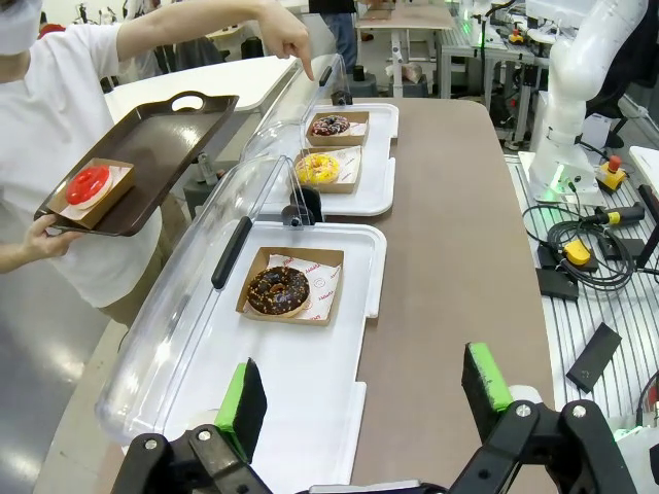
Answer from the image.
[INFO] dist the chocolate donut at (275, 291) to the surface at (51, 63): 58cm
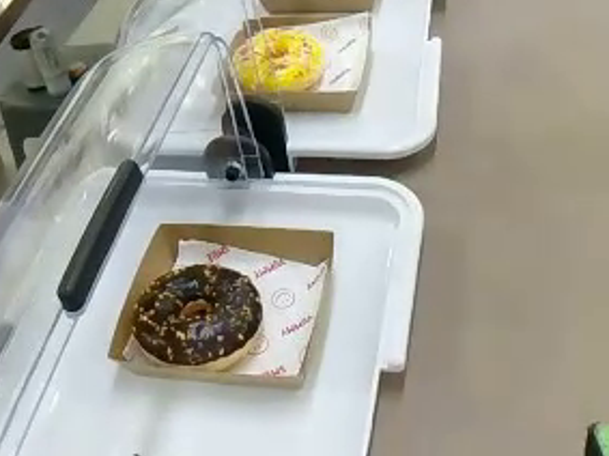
[INFO] dist the surface at (323, 300) to the chocolate donut at (196, 315): 9cm
